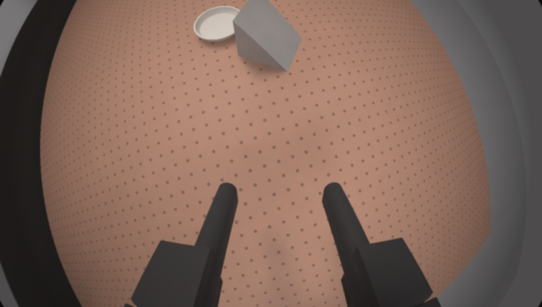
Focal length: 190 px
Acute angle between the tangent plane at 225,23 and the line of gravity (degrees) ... 90°
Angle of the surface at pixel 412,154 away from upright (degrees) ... 90°
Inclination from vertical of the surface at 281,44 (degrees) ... 46°
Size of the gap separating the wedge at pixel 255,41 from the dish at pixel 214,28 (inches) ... 0.5 in
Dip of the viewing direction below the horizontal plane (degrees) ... 82°
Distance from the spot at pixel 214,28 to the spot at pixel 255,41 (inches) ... 3.6 in
